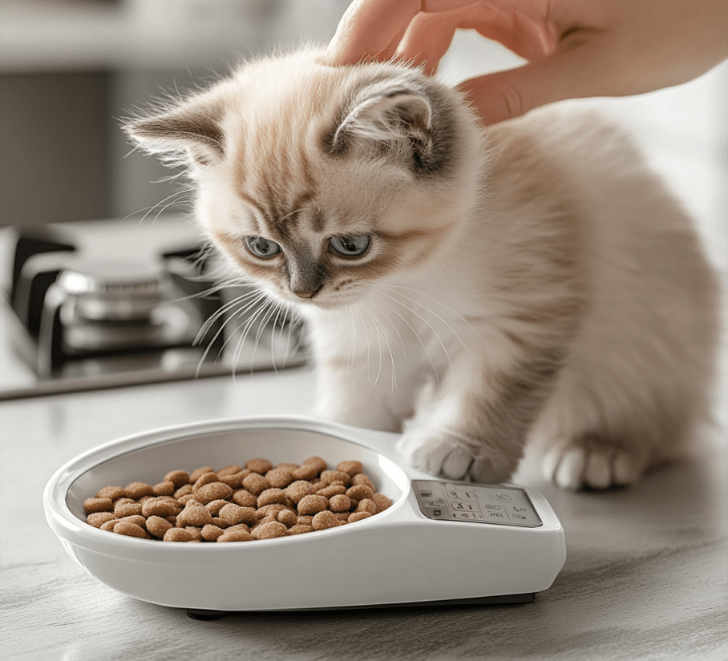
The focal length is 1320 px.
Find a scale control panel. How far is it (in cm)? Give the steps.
Pixel: (476, 504)
Edge pixels: (415, 494), (537, 513)
Apparent size = sqrt((537 - 415)^2 + (513 - 494)^2) = 123 px
True size ≈ 5.0 cm
Depth = focal length * true size / apparent size = 1320 * 5.0 / 123 = 53.7 cm
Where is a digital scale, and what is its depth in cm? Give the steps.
Pixel: (328, 561)
Edge pixels: (47, 509), (564, 549)
Apparent size = sqrt((564 - 47)^2 + (549 - 509)^2) = 519 px
True size ≈ 20.2 cm
Depth = focal length * true size / apparent size = 1320 * 20.2 / 519 = 51.4 cm
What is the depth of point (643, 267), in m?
0.66
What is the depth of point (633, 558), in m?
0.56
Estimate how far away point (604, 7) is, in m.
0.60
